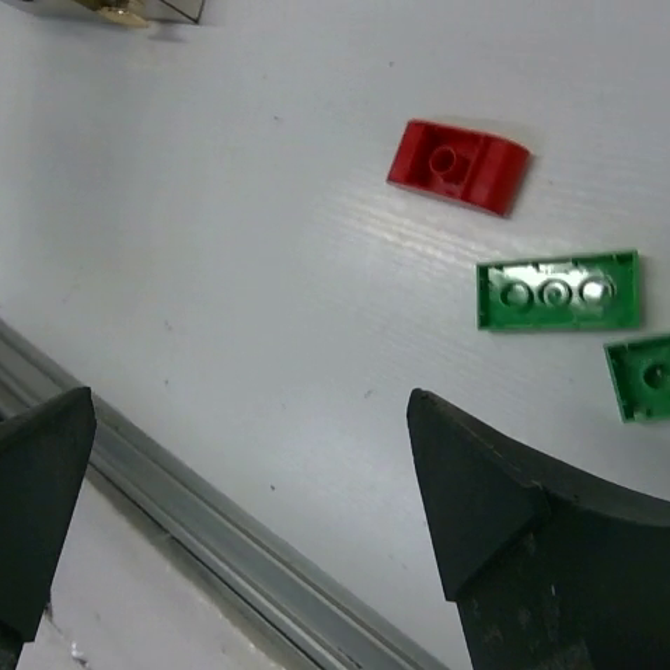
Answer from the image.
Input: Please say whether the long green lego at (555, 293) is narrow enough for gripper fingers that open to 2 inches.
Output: Yes.
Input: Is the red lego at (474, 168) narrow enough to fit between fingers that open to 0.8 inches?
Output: No.
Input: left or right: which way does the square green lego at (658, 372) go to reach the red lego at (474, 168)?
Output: Left.
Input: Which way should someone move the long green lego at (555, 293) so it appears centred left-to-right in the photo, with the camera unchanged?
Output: Left.
